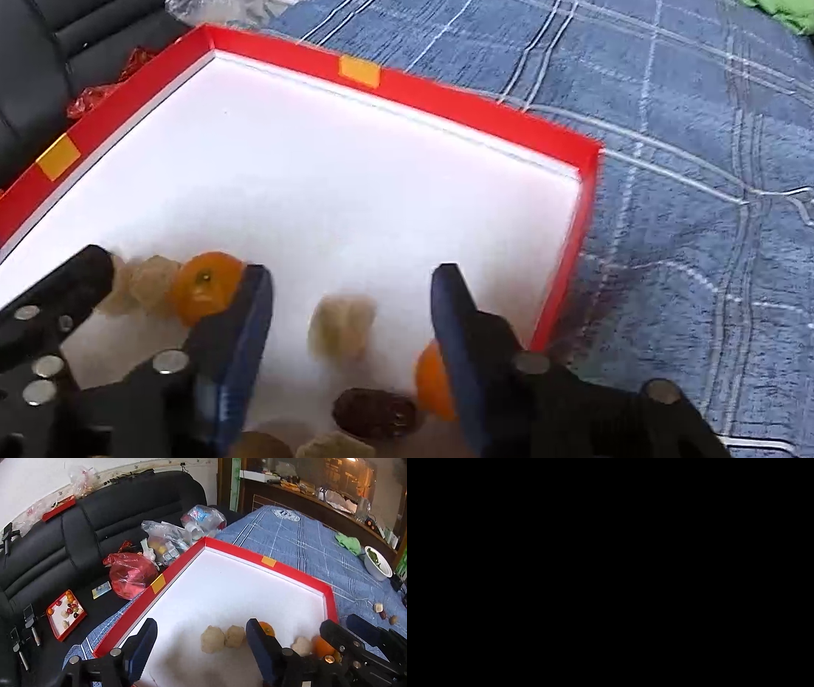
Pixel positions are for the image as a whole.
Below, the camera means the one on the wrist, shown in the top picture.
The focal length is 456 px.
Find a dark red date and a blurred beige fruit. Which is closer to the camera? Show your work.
Dark red date: at (376, 416), depth ≈ 12.3 cm
Blurred beige fruit: at (341, 327), depth ≈ 14.9 cm
Comparison: 12.3 < 14.9
Closer: dark red date
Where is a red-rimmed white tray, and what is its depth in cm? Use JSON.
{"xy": [391, 80], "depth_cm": 22.2}
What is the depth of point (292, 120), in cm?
23.8
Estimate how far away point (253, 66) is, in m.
0.274
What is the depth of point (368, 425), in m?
0.122
